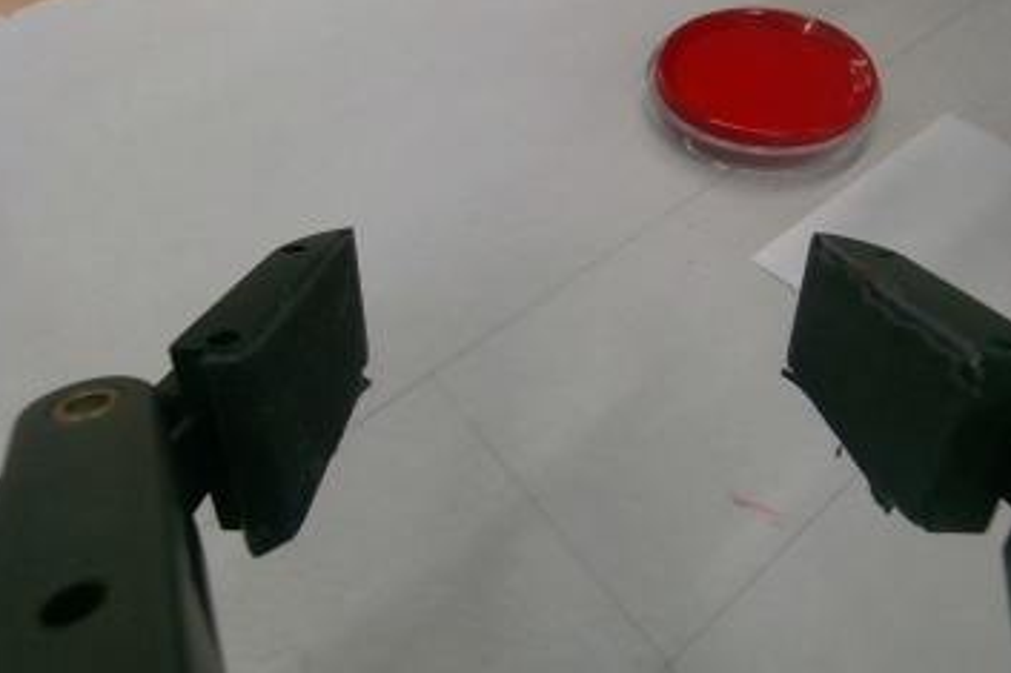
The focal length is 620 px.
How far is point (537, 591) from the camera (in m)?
0.14
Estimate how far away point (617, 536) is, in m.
0.14
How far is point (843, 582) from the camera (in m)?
0.14
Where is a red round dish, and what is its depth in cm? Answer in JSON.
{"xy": [763, 78], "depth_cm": 21.5}
